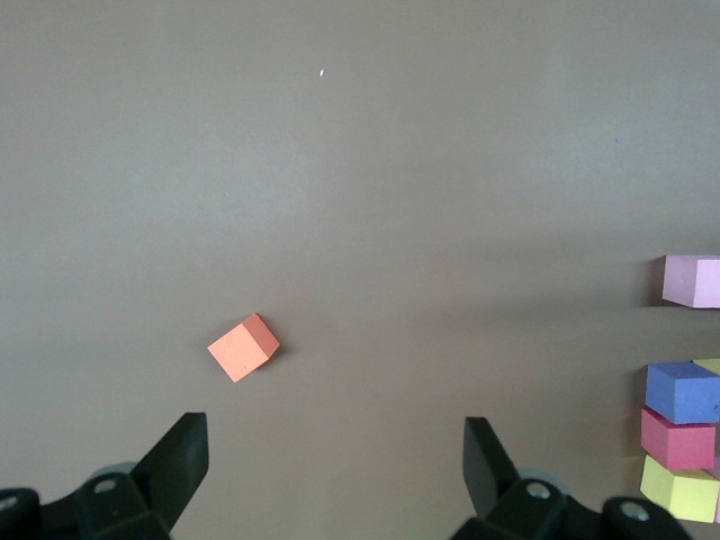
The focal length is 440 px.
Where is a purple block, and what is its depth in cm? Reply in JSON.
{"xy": [691, 286], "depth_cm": 53.4}
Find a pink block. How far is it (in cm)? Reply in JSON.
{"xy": [678, 447], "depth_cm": 56.9}
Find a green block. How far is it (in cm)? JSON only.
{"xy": [686, 494], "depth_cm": 57.9}
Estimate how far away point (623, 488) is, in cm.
64.7
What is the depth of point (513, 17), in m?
0.558
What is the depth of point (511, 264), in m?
0.605
